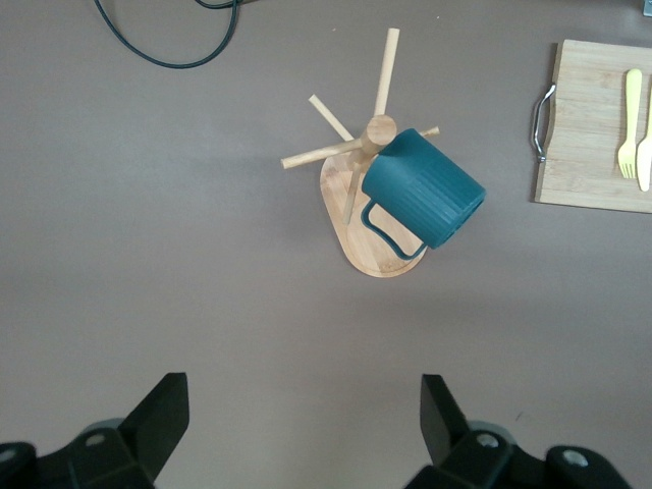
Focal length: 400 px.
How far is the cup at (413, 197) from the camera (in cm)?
35.9
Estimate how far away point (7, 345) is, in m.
0.627
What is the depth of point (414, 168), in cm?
34.8
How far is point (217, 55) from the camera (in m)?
0.583
